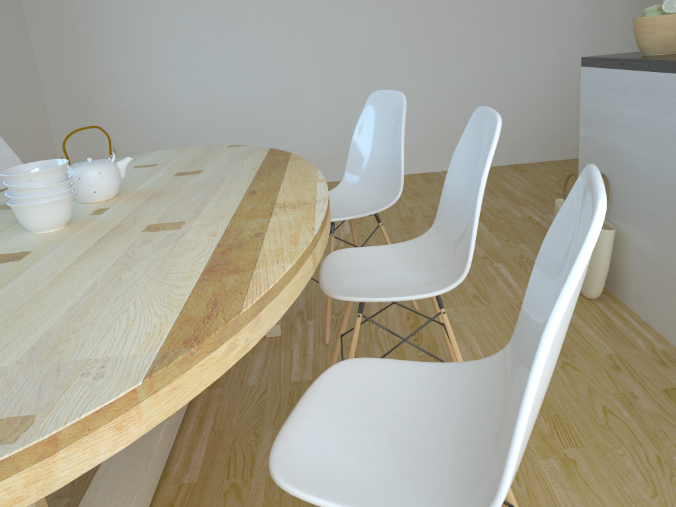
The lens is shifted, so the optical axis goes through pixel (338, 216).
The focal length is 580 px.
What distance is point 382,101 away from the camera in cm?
244

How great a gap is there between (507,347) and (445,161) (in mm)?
3925

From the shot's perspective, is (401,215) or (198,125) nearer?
(401,215)

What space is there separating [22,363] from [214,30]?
4.19 metres

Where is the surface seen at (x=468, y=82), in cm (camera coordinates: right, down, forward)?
(106, -109, 474)

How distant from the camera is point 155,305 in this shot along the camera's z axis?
922 millimetres

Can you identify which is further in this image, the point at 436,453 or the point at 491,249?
the point at 491,249

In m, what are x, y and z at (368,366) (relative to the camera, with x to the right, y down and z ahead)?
(0.06, 0.30, 1.17)

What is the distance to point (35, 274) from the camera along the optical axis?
1.12 m

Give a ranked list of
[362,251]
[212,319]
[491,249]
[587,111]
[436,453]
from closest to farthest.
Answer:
[212,319]
[436,453]
[362,251]
[587,111]
[491,249]

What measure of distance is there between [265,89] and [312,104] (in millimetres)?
396

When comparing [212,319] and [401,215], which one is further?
[401,215]

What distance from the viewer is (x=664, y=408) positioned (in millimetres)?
1693

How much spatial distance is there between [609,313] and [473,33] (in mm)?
2990

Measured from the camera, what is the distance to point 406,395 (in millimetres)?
1095

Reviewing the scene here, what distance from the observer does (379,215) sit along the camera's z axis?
12.6ft

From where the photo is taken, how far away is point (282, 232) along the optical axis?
1230mm

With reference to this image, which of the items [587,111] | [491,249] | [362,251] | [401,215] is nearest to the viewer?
[362,251]

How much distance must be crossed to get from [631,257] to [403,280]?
44.4 inches

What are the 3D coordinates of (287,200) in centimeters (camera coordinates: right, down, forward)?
(-13, -4, 149)

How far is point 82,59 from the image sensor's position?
462cm

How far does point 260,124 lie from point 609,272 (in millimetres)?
3105

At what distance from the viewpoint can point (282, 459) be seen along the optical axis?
36.3 inches
